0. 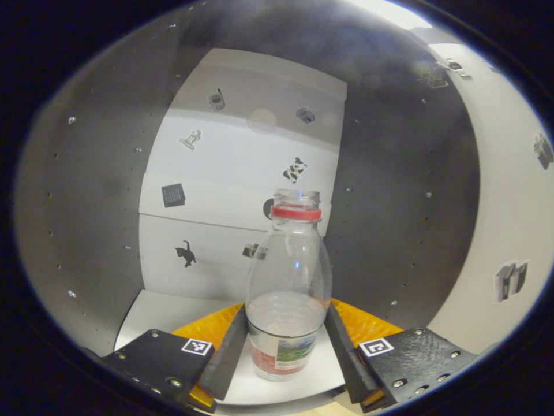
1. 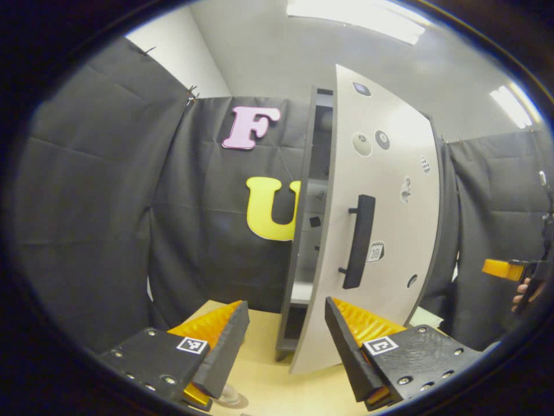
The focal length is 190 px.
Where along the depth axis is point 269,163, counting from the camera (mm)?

877

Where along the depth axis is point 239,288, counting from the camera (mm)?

788

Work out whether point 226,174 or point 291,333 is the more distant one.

point 226,174

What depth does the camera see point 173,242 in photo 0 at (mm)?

287

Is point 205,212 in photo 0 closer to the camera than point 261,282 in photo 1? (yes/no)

Yes

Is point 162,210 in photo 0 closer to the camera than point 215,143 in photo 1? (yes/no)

Yes

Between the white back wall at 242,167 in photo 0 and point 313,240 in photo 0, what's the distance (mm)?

247

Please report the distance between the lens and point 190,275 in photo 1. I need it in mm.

800

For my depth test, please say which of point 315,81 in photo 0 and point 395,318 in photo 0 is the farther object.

point 315,81 in photo 0

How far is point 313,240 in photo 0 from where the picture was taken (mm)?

110

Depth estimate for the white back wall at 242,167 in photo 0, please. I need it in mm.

317

